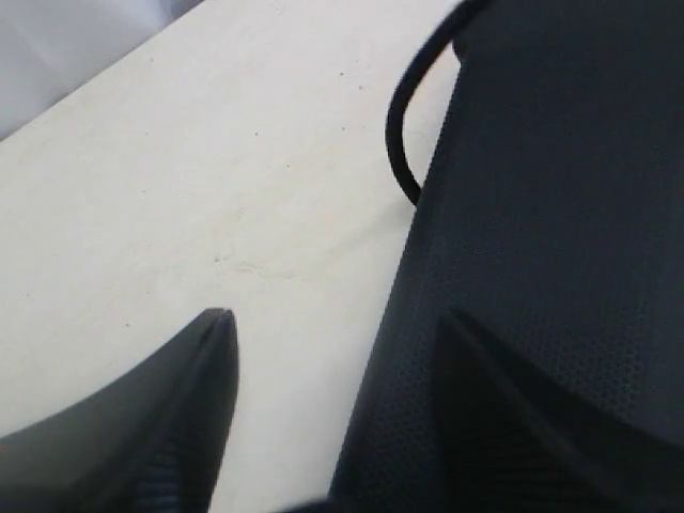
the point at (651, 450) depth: 0.06 metres.
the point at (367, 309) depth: 0.19 metres.
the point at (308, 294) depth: 0.20 metres.
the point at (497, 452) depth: 0.08 metres.
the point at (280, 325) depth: 0.20 metres.
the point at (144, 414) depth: 0.07 metres.
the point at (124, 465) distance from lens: 0.06 metres.
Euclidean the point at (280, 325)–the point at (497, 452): 0.13 metres.
